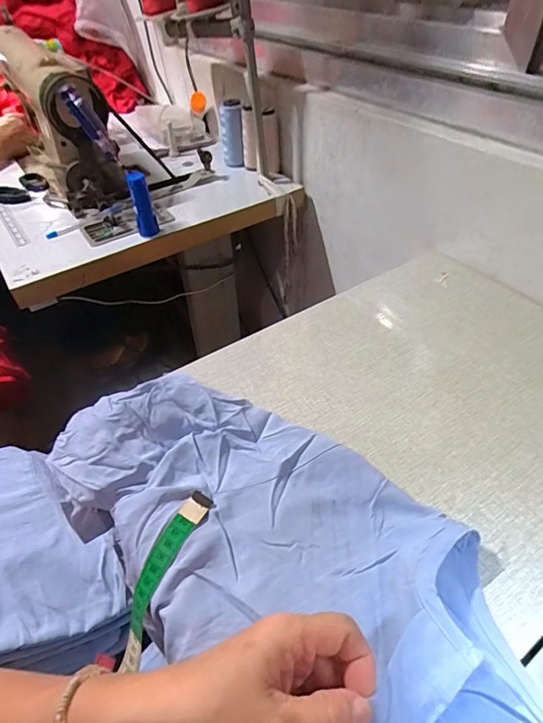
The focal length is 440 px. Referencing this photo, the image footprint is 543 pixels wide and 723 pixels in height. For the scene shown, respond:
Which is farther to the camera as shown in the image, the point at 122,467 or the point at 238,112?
the point at 238,112

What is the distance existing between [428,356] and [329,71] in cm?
56.2

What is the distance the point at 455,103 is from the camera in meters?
0.587

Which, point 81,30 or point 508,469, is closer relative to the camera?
point 508,469

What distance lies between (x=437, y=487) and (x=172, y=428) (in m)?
0.245

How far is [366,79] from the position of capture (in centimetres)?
70.9

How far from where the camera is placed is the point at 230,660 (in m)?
0.228

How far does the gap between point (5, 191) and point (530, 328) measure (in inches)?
35.78

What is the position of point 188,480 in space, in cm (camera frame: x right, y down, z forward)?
(-7.2, 10.4, 38.3)

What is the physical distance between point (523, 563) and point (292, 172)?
768 millimetres

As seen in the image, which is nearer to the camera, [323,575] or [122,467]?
[323,575]

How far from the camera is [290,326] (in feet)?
1.775

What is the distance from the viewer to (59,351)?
141.3 centimetres

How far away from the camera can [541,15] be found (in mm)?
492

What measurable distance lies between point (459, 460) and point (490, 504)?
0.045m

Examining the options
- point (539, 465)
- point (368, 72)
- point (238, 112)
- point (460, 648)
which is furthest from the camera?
point (238, 112)

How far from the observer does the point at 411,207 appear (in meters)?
0.662

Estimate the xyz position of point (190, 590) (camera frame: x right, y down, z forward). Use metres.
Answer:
(-0.059, 0.167, 0.321)

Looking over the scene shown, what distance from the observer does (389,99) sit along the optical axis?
25.80 inches

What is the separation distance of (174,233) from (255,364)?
0.358 meters

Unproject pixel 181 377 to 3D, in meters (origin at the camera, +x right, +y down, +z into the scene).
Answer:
(-0.089, 0.016, 0.434)

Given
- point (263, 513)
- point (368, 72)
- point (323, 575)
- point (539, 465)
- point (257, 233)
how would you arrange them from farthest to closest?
1. point (257, 233)
2. point (368, 72)
3. point (539, 465)
4. point (263, 513)
5. point (323, 575)

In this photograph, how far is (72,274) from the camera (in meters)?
0.672
